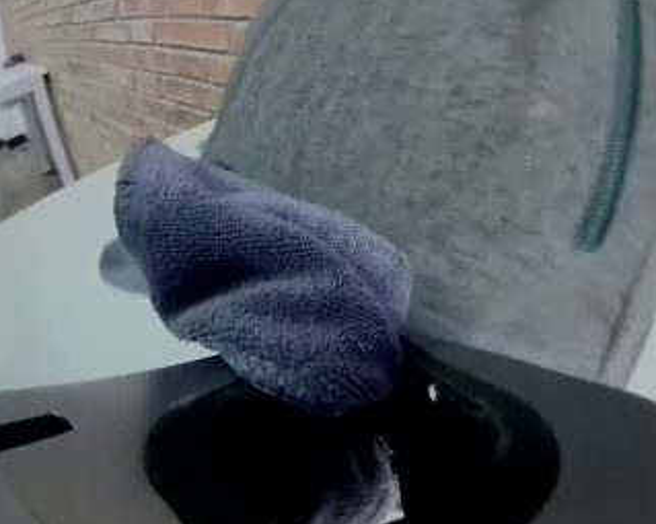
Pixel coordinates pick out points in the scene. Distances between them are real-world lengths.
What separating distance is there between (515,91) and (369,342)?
9.6 centimetres

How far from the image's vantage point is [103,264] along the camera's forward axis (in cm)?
26.2

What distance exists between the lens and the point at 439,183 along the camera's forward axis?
10.2cm

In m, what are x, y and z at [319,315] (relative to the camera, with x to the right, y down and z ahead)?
(-0.002, 0.015, 0.091)

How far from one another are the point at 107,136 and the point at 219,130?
3.384 feet

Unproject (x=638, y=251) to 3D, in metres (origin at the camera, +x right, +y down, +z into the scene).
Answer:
(0.121, 0.003, 0.090)

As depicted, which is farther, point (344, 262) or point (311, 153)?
point (311, 153)

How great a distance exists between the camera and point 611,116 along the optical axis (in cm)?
7.4

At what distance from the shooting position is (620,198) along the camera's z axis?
8.4cm

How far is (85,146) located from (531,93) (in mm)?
1502

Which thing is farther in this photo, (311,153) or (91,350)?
(91,350)

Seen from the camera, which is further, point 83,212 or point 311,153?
point 83,212

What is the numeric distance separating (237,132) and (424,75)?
97mm

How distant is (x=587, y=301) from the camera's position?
0.318ft

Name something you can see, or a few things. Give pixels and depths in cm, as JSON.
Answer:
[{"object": "bunched blue cloth", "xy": [260, 278], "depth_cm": 9.5}]

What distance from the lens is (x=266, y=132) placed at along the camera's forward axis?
13.6 centimetres

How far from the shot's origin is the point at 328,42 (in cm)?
11.8

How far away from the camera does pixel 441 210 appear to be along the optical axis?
10.4 centimetres
